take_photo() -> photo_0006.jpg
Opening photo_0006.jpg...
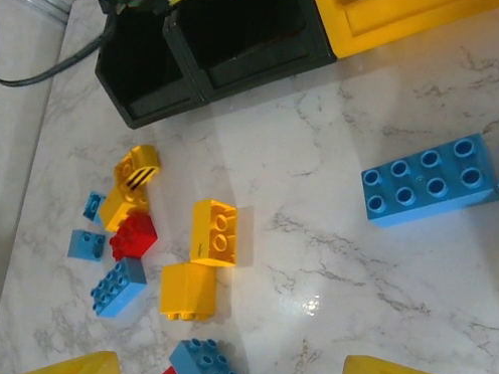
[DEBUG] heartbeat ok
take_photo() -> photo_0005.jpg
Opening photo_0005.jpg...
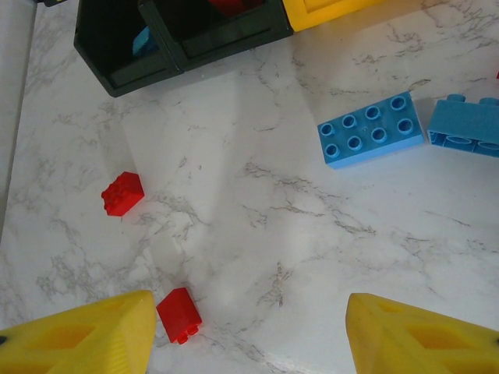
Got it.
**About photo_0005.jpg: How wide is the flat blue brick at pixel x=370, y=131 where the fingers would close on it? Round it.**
That'd be about 3 cm.

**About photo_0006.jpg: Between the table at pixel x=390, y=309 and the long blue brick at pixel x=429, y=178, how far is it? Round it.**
Around 8 cm, point to point.

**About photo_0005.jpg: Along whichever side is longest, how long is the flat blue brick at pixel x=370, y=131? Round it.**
6 cm or so.

